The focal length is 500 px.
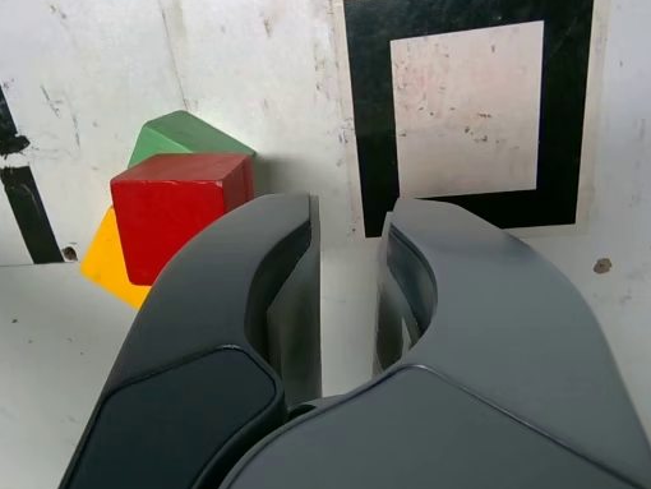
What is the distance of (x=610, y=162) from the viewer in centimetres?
22.0

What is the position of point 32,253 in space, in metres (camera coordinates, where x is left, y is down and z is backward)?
(0.162, 0.005, -0.267)

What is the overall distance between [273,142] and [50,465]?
0.28 m

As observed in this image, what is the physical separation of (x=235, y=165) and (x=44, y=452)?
27.6 cm

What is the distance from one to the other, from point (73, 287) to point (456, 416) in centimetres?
26.4

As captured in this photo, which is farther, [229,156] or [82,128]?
[82,128]

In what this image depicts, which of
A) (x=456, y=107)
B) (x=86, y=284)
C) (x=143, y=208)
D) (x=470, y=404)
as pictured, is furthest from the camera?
(x=86, y=284)

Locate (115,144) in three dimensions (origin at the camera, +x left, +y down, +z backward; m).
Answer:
(0.102, -0.049, -0.239)

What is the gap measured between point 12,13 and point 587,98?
254mm

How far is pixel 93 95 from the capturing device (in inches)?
9.10

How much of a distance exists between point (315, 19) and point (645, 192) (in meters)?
0.16

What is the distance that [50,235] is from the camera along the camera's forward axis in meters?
0.26

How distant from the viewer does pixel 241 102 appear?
0.743 ft

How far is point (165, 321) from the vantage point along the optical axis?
82mm

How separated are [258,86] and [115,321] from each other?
15.6 cm

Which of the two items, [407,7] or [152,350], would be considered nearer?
[152,350]

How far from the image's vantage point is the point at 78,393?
0.992 feet

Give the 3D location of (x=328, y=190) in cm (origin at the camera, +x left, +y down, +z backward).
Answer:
(-0.1, -2.5, -23.9)

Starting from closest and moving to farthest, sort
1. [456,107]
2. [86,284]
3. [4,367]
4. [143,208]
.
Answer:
[143,208] < [456,107] < [86,284] < [4,367]

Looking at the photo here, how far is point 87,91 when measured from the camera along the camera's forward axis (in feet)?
0.76

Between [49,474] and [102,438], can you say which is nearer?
[102,438]

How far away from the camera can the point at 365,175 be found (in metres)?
0.23

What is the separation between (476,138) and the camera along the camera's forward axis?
0.730ft
